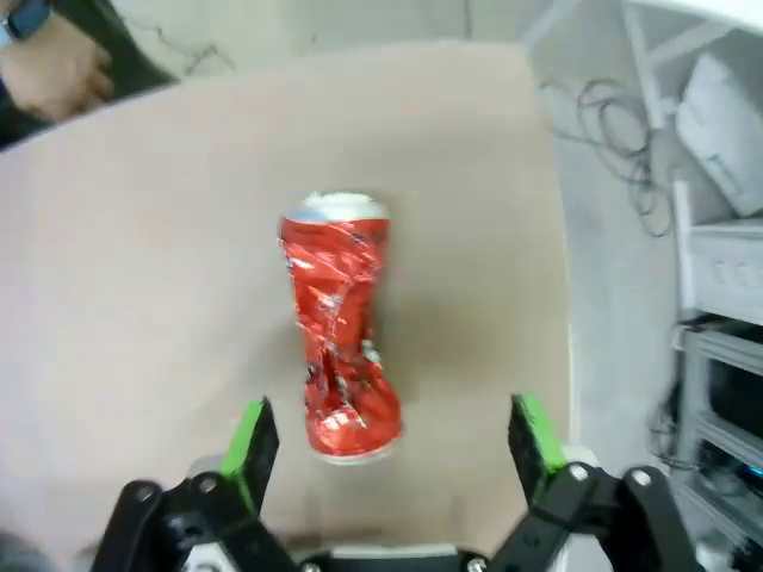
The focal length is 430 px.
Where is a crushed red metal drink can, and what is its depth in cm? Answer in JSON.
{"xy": [335, 232], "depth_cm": 18.1}
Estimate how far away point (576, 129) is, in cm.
111.3
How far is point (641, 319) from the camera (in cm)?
119.5
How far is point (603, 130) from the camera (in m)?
1.118
